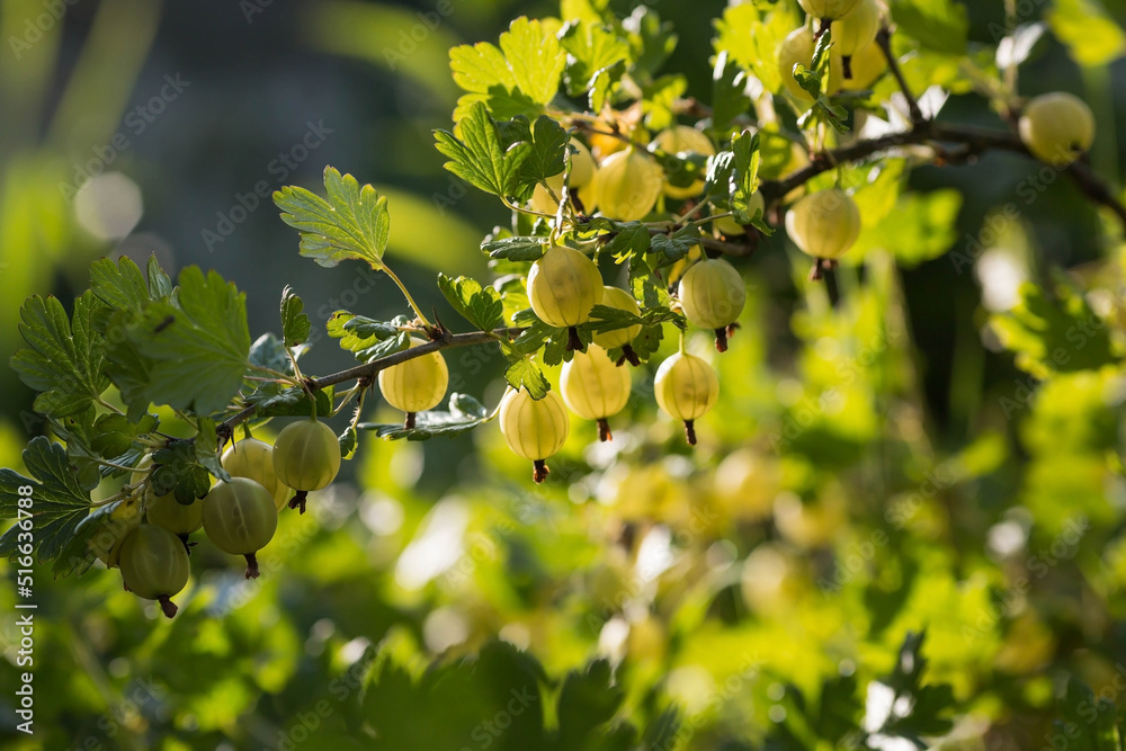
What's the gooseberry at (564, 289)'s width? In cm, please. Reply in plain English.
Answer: The gooseberry at (564, 289) is roughly 1.6 centimeters across.
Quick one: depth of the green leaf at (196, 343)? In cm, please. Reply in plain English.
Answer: Relative to the camera, the green leaf at (196, 343) sits at a depth of 23.8 centimeters.
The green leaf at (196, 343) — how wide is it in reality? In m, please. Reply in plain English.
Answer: The green leaf at (196, 343) has a width of 0.029 meters.
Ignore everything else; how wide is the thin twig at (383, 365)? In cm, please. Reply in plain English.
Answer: The real width of the thin twig at (383, 365) is roughly 0.3 centimeters.
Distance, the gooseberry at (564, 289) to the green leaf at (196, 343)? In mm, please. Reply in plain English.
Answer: The segment joining the gooseberry at (564, 289) and the green leaf at (196, 343) has a length of 80 millimeters.
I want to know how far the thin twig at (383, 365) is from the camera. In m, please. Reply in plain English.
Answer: The range from the camera to the thin twig at (383, 365) is 0.259 meters.
